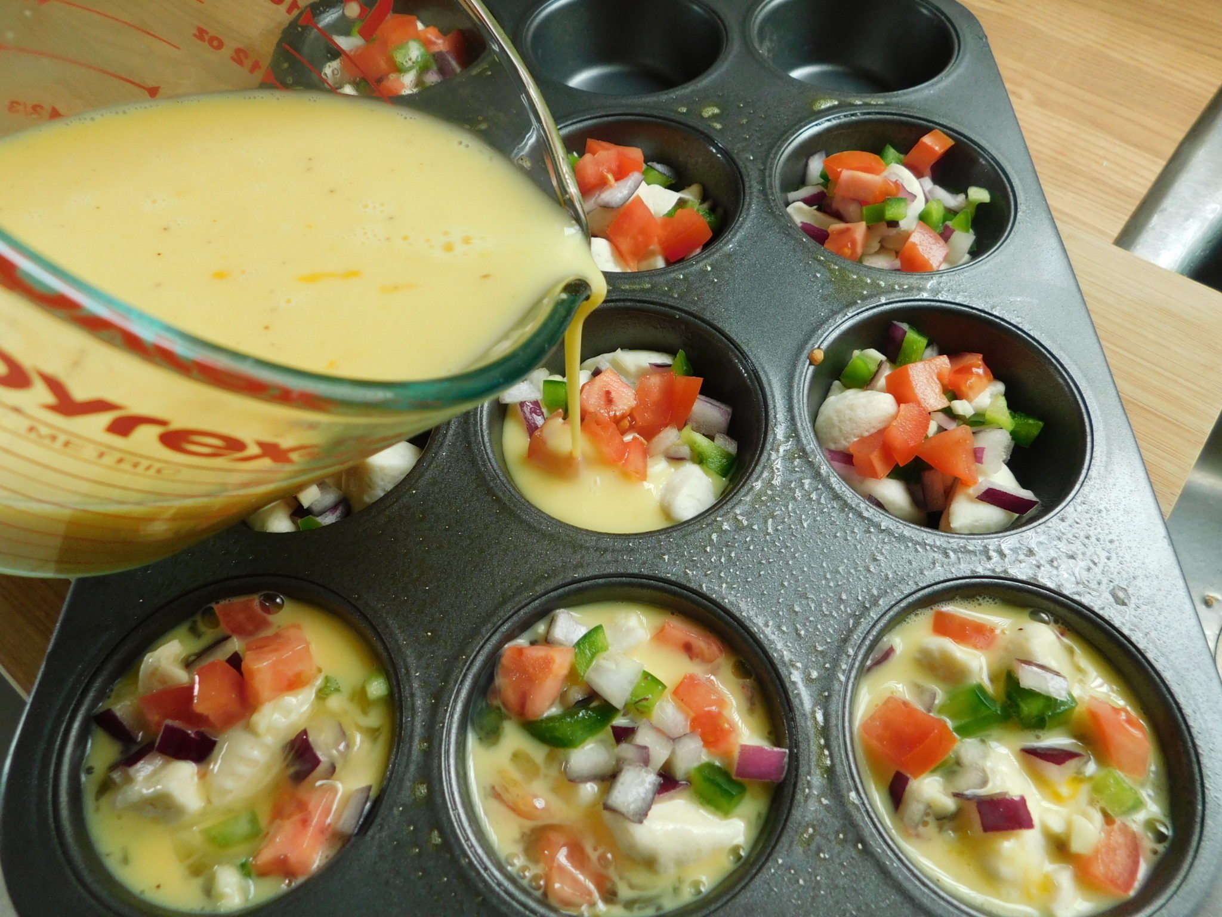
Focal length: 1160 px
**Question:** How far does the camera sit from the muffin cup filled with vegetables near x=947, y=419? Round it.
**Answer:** 29 centimetres.

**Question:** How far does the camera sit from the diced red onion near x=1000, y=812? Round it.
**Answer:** 22 centimetres.

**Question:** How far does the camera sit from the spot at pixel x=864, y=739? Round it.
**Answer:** 24 centimetres.

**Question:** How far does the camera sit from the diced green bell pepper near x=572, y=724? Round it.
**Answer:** 23 centimetres.

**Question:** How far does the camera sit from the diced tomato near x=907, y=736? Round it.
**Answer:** 23 centimetres.

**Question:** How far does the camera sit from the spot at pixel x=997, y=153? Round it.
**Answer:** 33 centimetres.

